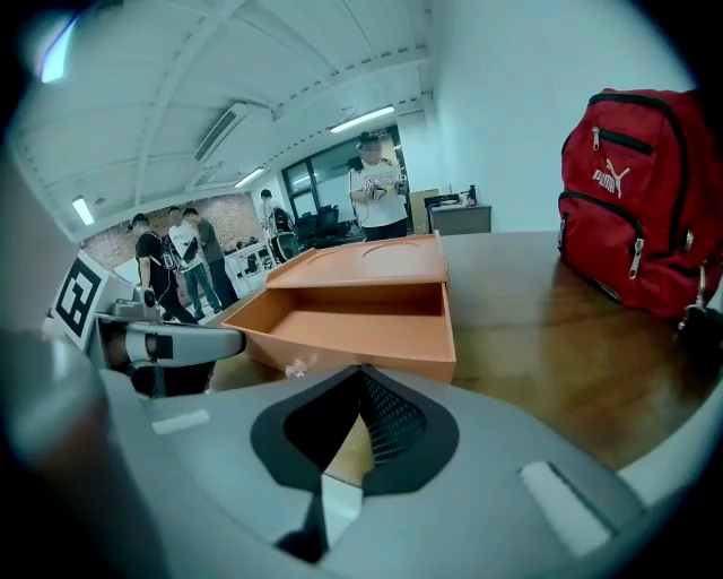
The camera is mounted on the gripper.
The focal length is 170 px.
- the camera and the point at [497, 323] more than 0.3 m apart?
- No
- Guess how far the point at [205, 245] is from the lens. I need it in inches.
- Approx. 65.9 in
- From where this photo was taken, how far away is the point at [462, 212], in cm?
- Approx. 115.0 cm
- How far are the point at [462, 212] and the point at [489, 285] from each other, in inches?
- Approx. 47.9 in
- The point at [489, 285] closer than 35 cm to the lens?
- Yes
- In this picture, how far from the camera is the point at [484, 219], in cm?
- Approx. 111.7 cm
